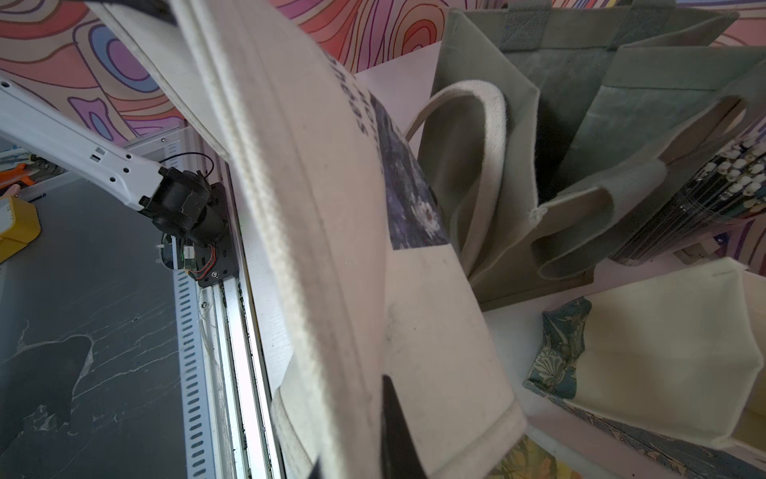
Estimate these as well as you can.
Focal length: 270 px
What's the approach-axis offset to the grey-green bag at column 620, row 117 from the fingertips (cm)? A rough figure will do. 21cm
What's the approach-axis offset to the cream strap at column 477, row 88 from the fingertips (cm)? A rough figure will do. 18cm
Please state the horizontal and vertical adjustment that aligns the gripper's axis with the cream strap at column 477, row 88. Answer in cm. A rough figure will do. right: 8cm and up: 9cm
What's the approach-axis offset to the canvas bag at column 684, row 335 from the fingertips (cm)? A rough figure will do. 10cm
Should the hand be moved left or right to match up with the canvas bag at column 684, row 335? right
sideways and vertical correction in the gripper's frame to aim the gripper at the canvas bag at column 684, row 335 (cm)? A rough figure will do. right: 24cm and down: 7cm
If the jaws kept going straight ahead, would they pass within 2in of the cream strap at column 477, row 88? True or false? false
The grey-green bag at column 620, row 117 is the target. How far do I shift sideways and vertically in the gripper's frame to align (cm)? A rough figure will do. right: 23cm and up: 7cm
